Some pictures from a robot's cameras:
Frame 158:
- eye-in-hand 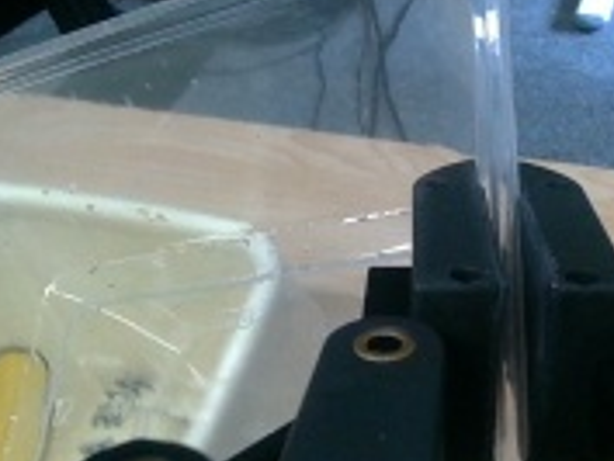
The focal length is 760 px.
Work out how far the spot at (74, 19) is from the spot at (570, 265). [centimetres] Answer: approximately 163.8 centimeters
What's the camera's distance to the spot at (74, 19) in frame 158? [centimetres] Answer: approximately 157.9 centimeters
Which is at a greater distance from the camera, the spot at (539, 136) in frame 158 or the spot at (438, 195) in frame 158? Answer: the spot at (539, 136) in frame 158
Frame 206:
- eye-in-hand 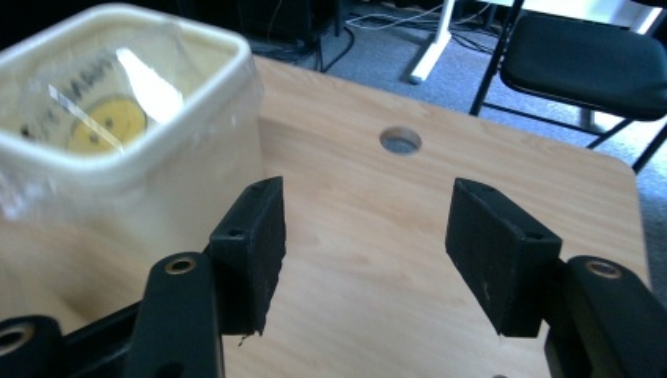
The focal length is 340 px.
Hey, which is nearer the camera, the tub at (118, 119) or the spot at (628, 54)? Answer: the tub at (118, 119)
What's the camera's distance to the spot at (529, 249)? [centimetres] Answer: approximately 6.9 centimeters
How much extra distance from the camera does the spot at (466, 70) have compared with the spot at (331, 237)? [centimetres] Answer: approximately 132.5 centimeters
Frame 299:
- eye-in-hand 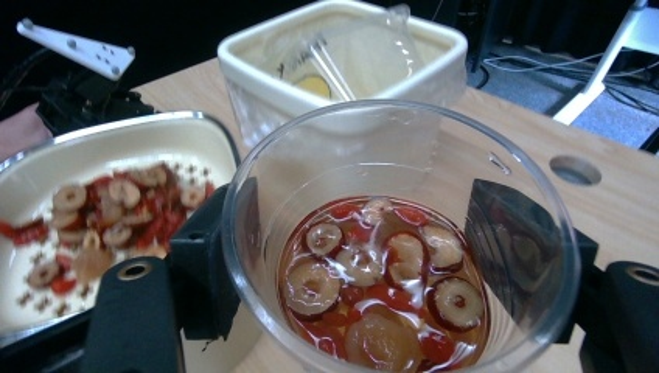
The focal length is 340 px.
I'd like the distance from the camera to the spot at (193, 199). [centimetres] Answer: approximately 20.6 centimeters
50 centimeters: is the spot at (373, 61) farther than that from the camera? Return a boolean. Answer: false
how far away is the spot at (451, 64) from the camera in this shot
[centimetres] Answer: approximately 24.5 centimeters
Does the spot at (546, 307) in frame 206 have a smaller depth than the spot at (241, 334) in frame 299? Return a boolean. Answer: true
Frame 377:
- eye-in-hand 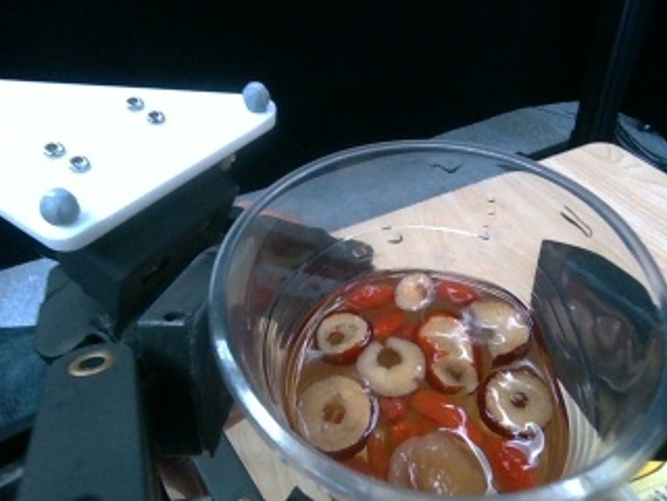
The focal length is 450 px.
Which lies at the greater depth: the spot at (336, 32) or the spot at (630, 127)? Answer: the spot at (630, 127)
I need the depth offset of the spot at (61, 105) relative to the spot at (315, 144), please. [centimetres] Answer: approximately -117.1 centimeters
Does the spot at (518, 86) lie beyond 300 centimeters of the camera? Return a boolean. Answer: false
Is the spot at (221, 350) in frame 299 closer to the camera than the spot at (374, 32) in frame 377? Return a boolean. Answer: true
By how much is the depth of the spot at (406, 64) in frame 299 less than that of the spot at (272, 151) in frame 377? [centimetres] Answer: 91.8 centimeters
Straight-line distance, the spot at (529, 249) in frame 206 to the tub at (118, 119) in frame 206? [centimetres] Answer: approximately 36.2 centimeters
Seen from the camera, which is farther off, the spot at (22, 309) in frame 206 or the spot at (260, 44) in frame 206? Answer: the spot at (260, 44) in frame 206
